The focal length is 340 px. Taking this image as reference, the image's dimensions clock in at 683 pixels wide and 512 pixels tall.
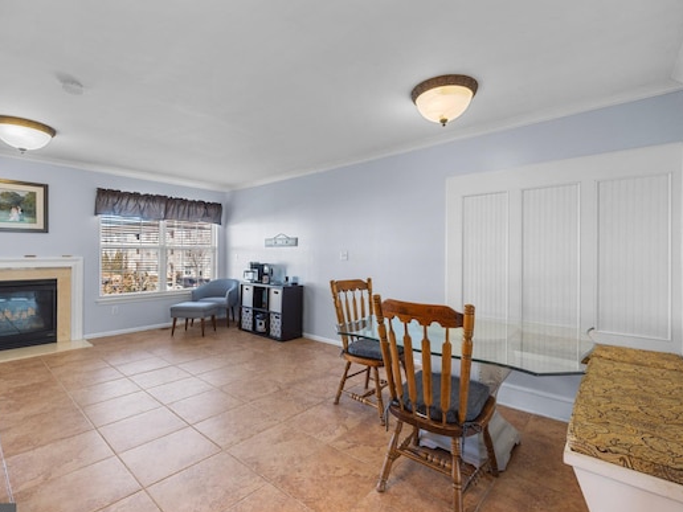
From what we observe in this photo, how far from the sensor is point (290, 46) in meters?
1.93

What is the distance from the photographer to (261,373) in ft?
11.3

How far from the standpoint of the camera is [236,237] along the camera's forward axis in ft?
19.5

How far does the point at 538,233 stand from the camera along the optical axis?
2687mm

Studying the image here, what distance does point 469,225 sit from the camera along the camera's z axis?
307cm

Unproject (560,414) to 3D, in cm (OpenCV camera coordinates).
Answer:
(163, 118, 255)

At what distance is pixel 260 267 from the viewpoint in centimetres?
520

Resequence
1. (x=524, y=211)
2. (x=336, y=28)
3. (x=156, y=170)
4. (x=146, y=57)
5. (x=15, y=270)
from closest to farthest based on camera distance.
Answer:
(x=336, y=28) < (x=146, y=57) < (x=524, y=211) < (x=15, y=270) < (x=156, y=170)

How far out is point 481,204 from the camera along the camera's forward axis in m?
2.99

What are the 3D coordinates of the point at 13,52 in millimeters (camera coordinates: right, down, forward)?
(-1913, -1194, 2036)

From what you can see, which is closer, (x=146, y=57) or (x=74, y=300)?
(x=146, y=57)

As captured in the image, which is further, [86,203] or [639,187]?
[86,203]

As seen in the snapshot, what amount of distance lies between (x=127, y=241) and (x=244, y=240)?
1.66 metres

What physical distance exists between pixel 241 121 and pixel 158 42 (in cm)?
113

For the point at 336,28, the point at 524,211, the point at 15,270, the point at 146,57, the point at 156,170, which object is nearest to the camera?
the point at 336,28

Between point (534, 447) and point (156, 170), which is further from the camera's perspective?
point (156, 170)

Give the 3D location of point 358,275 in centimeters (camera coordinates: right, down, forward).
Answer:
(20, 23, 413)

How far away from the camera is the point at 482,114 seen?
2.77m

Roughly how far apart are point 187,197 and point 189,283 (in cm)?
143

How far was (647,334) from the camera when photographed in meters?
2.27

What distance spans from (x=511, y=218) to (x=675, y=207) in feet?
3.22

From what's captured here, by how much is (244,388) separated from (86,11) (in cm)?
276

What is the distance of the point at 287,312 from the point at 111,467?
279 cm
